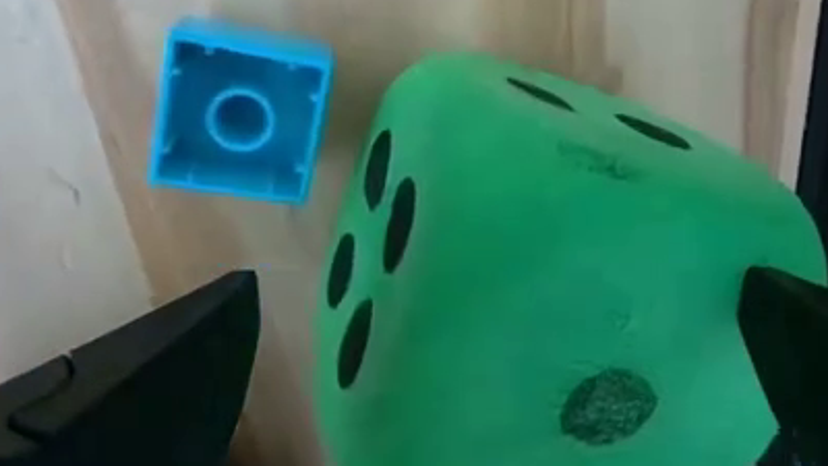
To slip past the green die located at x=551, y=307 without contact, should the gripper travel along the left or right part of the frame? Left
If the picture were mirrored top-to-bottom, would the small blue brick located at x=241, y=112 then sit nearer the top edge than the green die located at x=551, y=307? No
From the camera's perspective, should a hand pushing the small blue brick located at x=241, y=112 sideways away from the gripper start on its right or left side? Right
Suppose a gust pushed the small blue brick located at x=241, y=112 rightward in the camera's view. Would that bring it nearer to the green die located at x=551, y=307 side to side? Yes
